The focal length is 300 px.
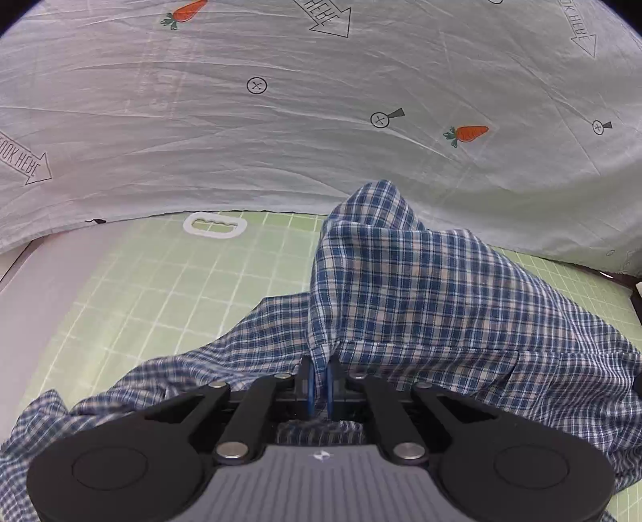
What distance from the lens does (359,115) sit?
14.96 inches

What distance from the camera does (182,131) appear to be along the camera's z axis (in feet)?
1.22

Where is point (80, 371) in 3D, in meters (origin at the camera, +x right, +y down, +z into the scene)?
(-0.250, 0.089, 0.233)

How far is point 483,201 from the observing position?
0.45 meters

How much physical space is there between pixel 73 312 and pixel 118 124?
28.1cm

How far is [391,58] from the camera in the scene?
12.44 inches

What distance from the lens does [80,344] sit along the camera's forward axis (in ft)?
0.83

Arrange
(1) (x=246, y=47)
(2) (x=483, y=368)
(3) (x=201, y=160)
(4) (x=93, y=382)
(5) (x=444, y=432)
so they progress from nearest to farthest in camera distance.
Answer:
(5) (x=444, y=432)
(2) (x=483, y=368)
(4) (x=93, y=382)
(1) (x=246, y=47)
(3) (x=201, y=160)

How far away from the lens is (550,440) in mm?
50

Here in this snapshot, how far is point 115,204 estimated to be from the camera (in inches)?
15.75

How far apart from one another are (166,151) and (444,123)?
422 millimetres

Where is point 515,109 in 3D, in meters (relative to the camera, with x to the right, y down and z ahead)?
(0.305, -0.273, 0.328)

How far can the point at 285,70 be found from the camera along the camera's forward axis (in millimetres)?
337

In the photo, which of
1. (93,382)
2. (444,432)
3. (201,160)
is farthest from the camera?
(201,160)

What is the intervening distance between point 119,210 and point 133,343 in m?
0.27

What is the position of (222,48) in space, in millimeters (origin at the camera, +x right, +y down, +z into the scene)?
(-133, -333, 306)

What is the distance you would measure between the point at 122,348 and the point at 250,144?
328 millimetres

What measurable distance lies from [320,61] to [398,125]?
0.15 metres

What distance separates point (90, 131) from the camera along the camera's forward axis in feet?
1.03

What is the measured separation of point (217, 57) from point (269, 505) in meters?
0.47

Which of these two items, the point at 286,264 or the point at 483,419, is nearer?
the point at 483,419

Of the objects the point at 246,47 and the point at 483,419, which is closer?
the point at 483,419

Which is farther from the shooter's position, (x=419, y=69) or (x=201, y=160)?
(x=201, y=160)
